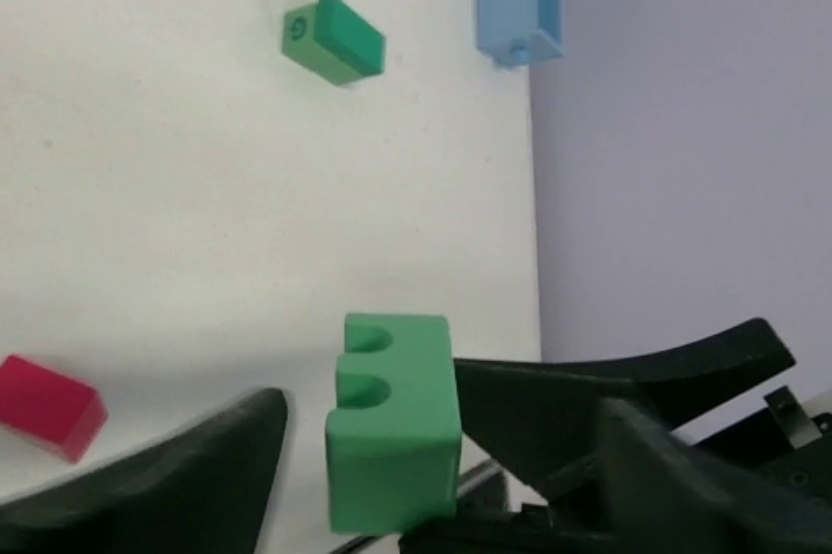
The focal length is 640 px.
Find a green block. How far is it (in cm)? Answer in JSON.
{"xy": [329, 38], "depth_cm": 42.8}
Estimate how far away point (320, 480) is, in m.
0.477
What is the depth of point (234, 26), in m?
0.404
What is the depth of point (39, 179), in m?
0.301
